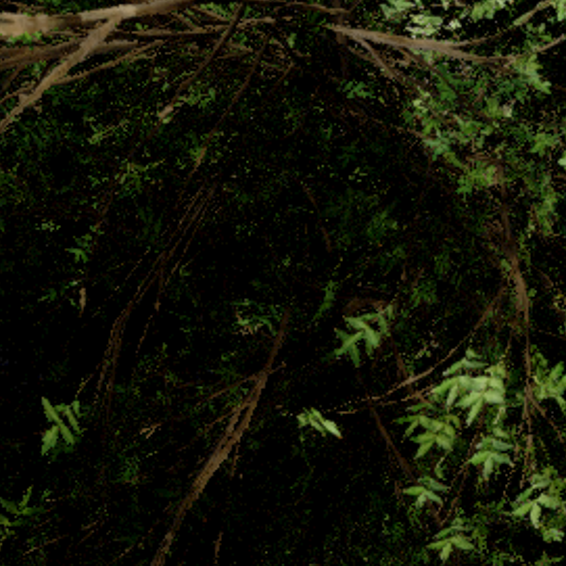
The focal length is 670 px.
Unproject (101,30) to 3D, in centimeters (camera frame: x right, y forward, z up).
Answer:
(-26, 104, 34)

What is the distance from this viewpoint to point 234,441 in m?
1.21

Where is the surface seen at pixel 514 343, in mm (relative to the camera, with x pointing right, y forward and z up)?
(668, 1969, -195)

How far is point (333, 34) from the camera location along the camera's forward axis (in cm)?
241

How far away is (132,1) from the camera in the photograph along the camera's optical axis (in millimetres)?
1608

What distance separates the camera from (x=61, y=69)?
1000mm

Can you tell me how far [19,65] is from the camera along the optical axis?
1089 mm

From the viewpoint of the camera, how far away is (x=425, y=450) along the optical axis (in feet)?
4.43

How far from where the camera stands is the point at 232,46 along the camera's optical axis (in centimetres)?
174

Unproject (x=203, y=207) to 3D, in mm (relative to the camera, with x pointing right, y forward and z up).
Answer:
(-174, 1509, 143)

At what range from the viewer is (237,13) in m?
1.30

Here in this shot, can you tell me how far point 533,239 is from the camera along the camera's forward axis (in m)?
2.33
